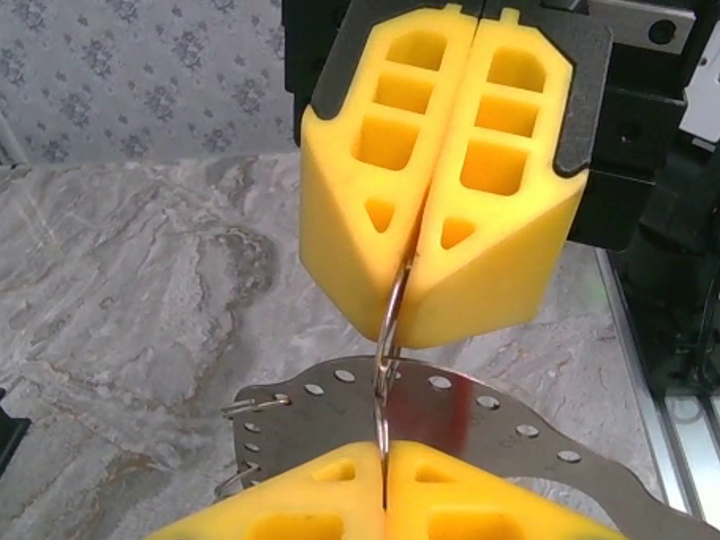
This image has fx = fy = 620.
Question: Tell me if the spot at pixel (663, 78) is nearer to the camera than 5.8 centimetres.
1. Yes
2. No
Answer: 2.

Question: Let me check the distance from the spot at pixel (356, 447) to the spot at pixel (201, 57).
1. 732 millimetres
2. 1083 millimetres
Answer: 1.

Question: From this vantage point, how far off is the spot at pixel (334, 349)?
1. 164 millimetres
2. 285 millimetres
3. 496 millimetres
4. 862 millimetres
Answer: 3.

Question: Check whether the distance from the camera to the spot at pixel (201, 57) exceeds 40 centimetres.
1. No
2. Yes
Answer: 2.

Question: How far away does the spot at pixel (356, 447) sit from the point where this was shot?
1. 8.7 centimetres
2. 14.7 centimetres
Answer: 1.

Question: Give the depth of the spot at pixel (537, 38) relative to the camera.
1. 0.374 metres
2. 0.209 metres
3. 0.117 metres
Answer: 3.

